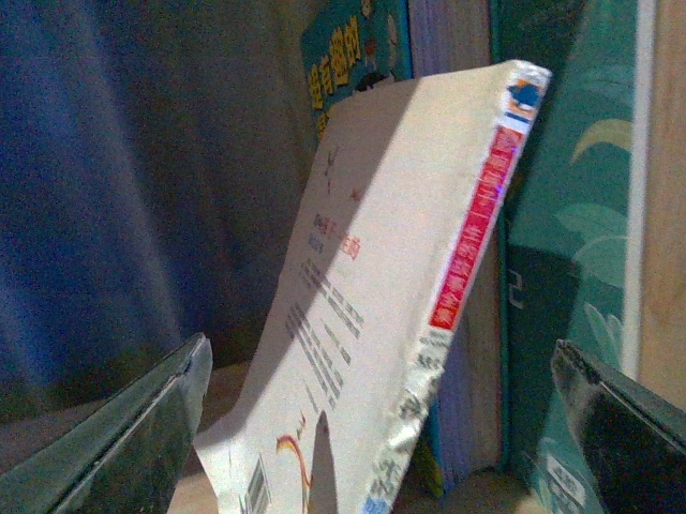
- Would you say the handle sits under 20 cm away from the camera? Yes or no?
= not in this picture
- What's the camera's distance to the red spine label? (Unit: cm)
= 9.4
